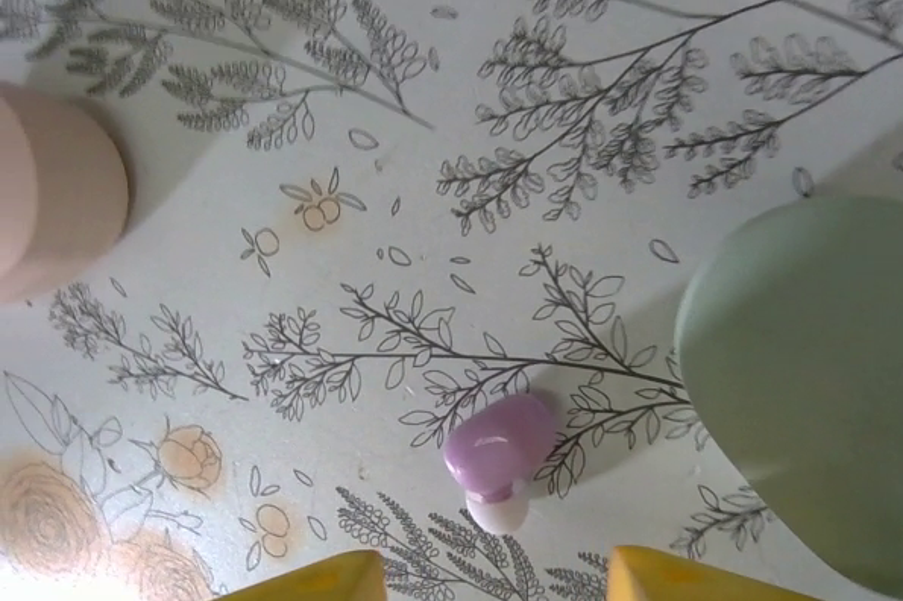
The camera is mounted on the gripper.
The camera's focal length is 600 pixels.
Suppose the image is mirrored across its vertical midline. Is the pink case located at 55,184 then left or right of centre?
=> Right
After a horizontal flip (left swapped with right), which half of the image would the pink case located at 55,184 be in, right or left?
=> Right
